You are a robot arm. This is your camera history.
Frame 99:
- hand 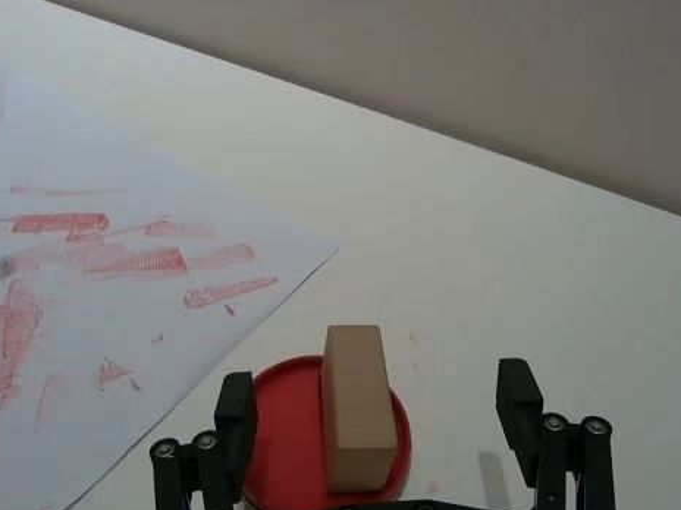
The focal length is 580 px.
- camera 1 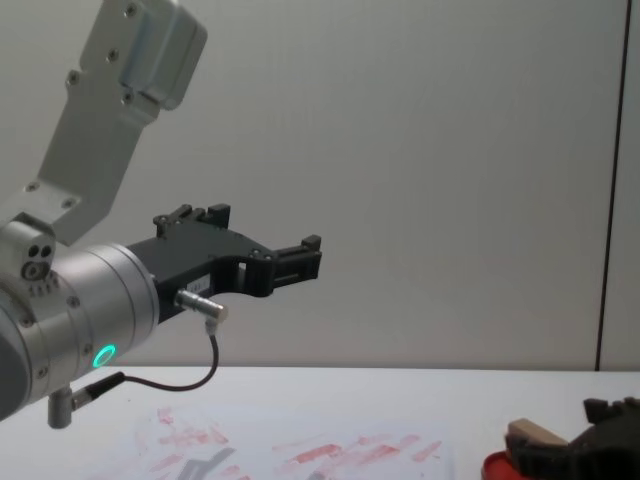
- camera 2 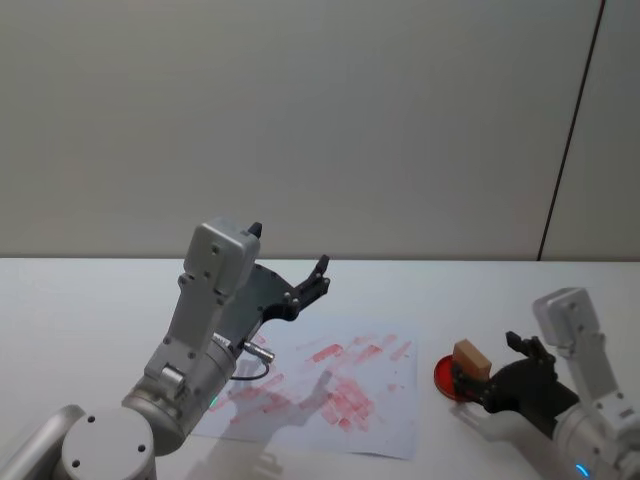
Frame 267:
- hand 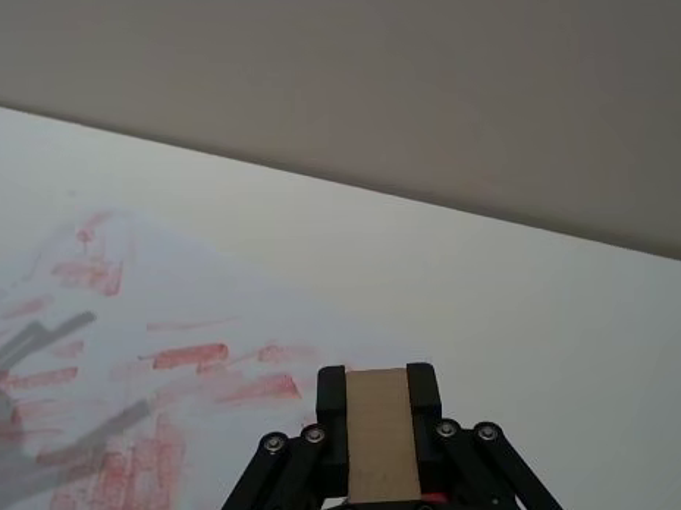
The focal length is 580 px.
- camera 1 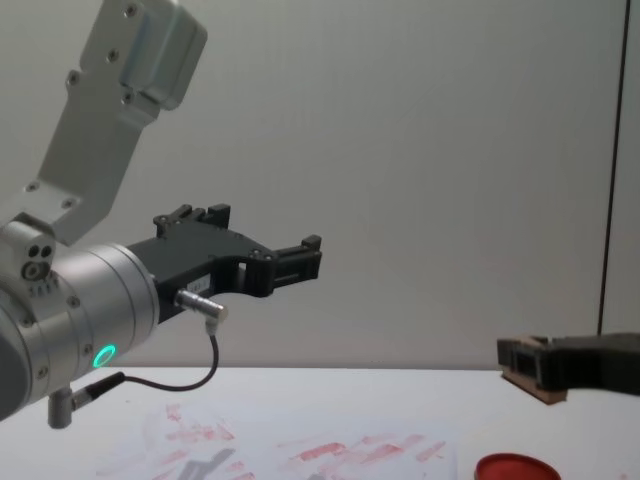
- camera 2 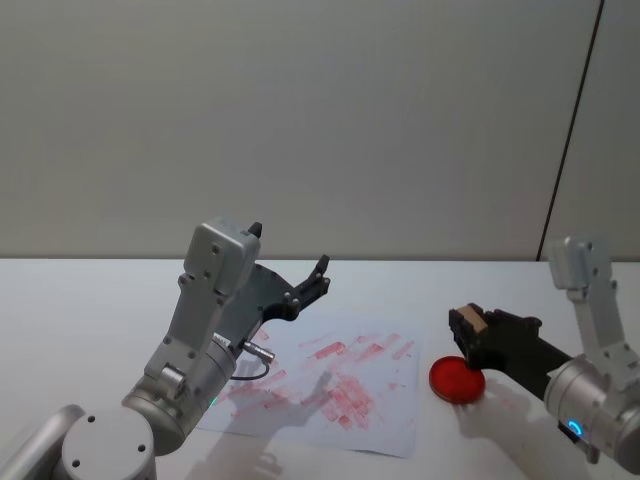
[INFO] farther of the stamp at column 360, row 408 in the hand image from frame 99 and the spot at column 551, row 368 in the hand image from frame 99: the spot at column 551, row 368 in the hand image from frame 99
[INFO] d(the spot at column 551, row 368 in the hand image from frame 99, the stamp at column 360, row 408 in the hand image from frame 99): 11.8 centimetres
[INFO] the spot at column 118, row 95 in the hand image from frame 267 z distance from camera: 54.0 centimetres
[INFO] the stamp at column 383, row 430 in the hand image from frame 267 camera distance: 14.8 centimetres
